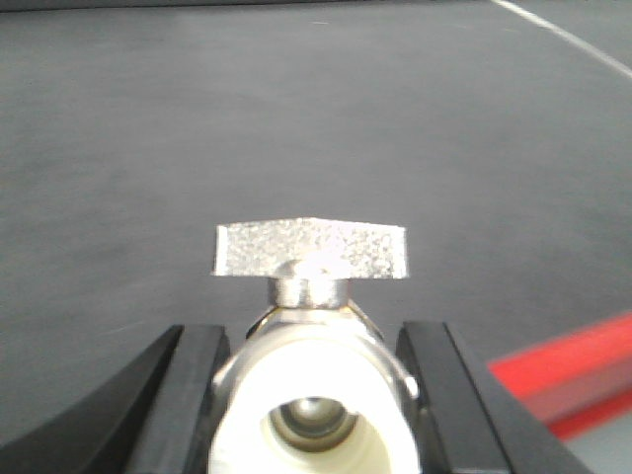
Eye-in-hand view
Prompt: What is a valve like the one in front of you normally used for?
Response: Controlling fluid flow

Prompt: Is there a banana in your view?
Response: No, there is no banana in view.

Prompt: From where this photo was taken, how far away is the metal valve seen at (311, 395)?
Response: approximately 9.6cm

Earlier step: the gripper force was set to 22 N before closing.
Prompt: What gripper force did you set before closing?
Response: The gripper force was set to 22 N.

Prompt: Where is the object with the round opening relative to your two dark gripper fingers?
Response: It is between the two dark gripper fingers.

